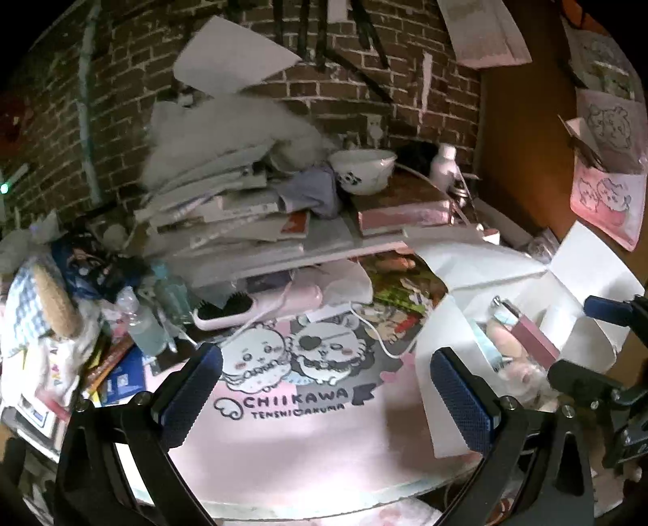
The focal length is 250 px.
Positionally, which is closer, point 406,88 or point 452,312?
point 452,312

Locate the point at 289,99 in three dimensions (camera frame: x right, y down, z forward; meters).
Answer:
(-0.084, -0.435, 0.497)

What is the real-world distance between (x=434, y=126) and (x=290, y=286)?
0.614 metres

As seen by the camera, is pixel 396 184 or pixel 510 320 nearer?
pixel 510 320

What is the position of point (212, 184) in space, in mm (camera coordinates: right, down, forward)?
(-167, -139, 332)

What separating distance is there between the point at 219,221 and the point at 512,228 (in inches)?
25.89

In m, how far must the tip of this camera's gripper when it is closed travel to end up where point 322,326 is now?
0.230

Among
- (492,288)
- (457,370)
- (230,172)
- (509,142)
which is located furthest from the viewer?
(509,142)

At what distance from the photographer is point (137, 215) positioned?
0.355m

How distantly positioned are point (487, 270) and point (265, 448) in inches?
11.55

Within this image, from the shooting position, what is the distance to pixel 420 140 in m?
0.597

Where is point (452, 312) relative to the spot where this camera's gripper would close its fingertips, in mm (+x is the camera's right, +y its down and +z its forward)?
(111, -4, 64)

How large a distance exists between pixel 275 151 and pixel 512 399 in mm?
490

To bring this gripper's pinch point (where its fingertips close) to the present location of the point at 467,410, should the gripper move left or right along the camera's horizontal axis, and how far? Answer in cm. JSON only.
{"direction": "right", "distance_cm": 5.2}

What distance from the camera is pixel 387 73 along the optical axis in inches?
18.77

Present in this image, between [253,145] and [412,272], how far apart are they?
1.218ft

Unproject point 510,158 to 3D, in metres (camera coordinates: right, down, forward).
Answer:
(0.500, -0.316, 0.471)

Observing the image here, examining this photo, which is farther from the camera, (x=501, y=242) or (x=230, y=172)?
(x=501, y=242)

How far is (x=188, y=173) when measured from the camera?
36.7 centimetres

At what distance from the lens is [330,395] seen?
0.880 feet

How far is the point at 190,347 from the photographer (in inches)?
12.34

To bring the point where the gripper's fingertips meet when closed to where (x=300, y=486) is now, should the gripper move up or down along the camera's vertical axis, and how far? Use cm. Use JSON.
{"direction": "down", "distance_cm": 17.2}

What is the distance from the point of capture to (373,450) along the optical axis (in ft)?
0.691

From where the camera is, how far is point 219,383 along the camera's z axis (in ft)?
0.901

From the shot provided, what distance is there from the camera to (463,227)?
1.152 feet

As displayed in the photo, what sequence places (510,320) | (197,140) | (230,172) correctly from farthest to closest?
1. (197,140)
2. (230,172)
3. (510,320)

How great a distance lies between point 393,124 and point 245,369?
663 millimetres
